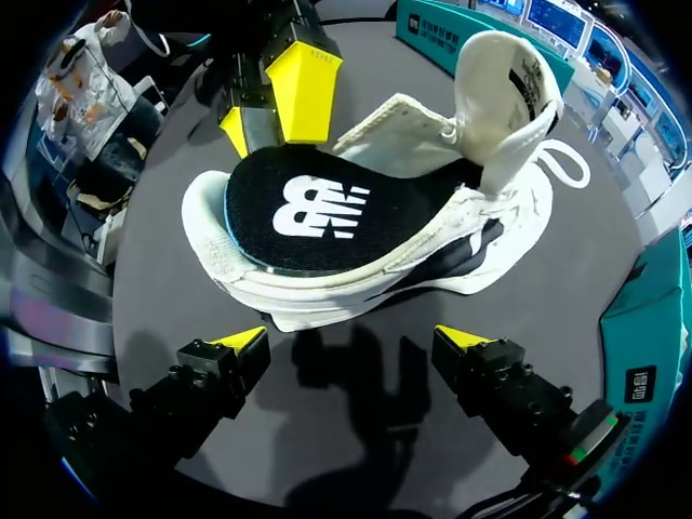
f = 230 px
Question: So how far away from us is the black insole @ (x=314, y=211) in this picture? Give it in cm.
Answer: 9.9

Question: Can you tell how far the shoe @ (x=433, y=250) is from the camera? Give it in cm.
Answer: 9.1

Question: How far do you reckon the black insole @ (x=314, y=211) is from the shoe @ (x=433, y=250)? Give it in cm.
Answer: 5.4

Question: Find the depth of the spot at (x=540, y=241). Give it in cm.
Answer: 18.6

